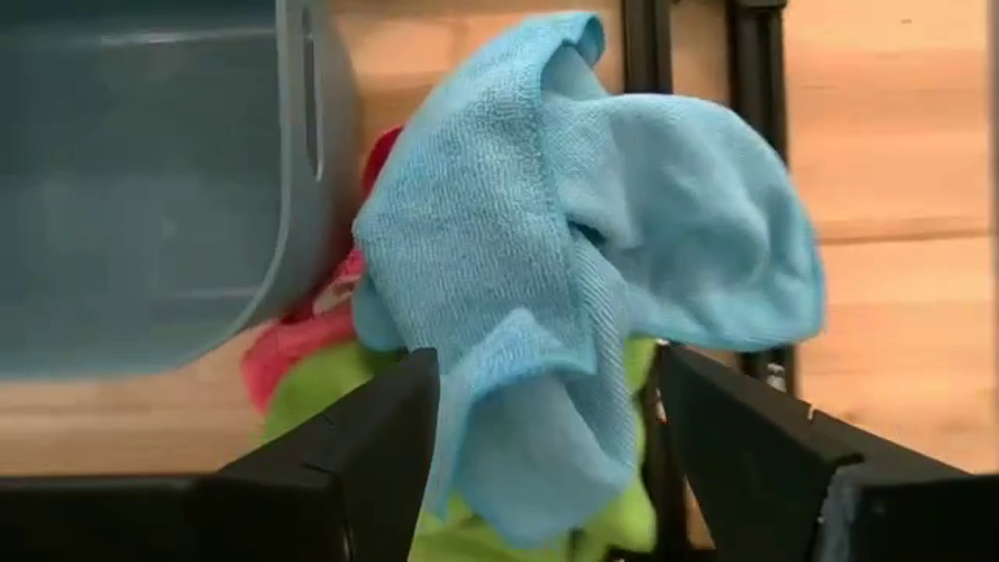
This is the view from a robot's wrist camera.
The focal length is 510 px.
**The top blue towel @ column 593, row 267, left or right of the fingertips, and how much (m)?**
right by 0.02

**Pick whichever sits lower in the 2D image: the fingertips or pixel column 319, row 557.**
pixel column 319, row 557

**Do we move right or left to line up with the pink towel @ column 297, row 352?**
left

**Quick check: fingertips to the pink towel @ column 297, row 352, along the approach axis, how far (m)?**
0.11

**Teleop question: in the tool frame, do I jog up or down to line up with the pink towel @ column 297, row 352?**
down

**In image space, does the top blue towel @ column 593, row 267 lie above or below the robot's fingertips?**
above

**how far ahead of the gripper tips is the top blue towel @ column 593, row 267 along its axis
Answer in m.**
0.08

